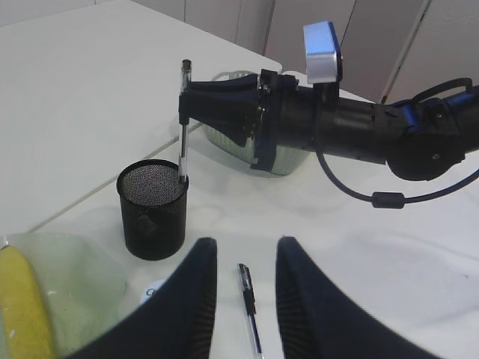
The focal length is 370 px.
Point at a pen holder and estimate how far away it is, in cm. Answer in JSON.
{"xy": [153, 210], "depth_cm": 41.4}
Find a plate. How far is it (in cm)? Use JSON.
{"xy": [83, 277], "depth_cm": 41.3}
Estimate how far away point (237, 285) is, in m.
0.46
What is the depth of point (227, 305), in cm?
44.2
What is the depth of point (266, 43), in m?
2.24
